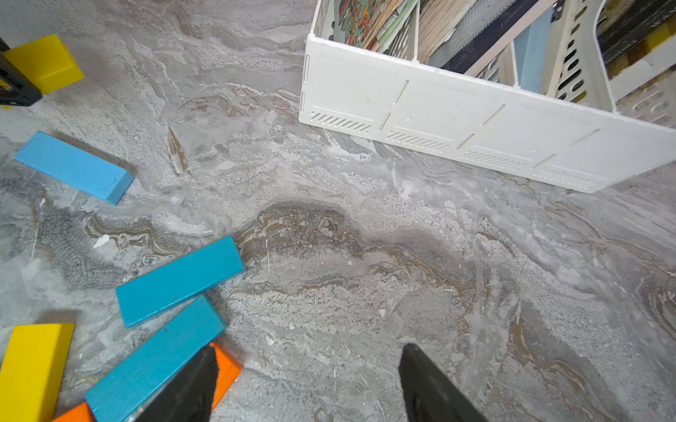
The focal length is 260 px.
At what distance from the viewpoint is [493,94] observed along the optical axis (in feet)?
0.70

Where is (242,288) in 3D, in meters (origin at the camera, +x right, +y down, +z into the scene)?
(-0.081, 0.061, 0.213)

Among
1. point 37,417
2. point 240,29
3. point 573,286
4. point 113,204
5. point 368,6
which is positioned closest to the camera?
point 37,417

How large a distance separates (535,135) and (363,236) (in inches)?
6.58

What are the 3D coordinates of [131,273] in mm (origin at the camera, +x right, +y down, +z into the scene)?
(-170, 48, 198)

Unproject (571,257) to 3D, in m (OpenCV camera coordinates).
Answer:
(0.231, 0.044, 0.290)

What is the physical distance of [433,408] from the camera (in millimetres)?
76

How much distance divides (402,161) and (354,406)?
214 mm

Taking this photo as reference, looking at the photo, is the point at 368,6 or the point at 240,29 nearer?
the point at 368,6

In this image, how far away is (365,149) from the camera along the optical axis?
284mm

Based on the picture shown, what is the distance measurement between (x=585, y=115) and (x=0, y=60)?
418mm

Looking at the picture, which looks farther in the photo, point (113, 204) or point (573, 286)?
point (573, 286)

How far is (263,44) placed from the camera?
0.31m

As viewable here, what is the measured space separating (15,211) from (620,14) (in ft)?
1.80

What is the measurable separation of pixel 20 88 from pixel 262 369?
0.871ft

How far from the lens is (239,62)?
0.958 ft

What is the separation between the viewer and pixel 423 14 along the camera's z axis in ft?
0.84

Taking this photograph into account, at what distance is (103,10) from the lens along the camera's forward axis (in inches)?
11.03

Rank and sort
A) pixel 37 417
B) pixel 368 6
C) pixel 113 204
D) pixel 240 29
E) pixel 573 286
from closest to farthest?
pixel 37 417 → pixel 113 204 → pixel 368 6 → pixel 573 286 → pixel 240 29

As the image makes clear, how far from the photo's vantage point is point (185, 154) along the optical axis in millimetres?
241

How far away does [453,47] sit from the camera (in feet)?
0.86

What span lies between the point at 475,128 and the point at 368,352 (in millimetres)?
203

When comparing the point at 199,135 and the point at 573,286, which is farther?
the point at 573,286
